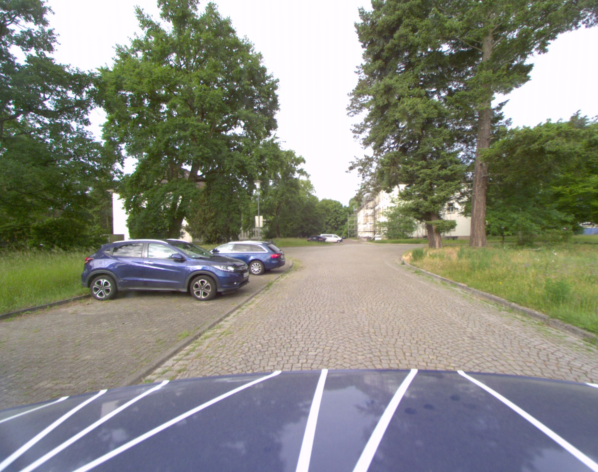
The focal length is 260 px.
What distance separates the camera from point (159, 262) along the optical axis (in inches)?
345

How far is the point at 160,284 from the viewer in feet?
23.3

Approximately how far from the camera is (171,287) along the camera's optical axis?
708 cm

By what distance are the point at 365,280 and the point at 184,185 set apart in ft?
69.9

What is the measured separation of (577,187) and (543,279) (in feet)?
72.6

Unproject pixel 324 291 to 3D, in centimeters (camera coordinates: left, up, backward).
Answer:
(-82, -169, -793)

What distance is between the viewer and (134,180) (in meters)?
29.4

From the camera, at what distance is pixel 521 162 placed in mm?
13446

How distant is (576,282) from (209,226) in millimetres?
46761

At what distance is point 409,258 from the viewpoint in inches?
631

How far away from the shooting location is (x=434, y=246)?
19.5m

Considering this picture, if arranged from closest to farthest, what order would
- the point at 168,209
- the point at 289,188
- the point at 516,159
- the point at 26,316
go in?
the point at 26,316 < the point at 516,159 < the point at 168,209 < the point at 289,188

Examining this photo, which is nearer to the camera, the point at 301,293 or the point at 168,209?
the point at 301,293

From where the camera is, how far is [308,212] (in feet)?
250

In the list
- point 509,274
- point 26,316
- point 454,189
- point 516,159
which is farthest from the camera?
point 454,189

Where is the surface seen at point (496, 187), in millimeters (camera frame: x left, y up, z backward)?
(-14755, 3627, -18264)

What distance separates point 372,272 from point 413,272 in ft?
6.26

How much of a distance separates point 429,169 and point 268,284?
46.1 ft

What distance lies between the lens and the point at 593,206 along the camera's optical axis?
19297 mm

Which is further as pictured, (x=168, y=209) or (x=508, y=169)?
(x=168, y=209)

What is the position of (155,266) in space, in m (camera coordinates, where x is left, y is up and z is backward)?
(3.59, -0.78, -7.17)

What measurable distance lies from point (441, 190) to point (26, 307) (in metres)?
19.1

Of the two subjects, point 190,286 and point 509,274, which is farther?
point 509,274
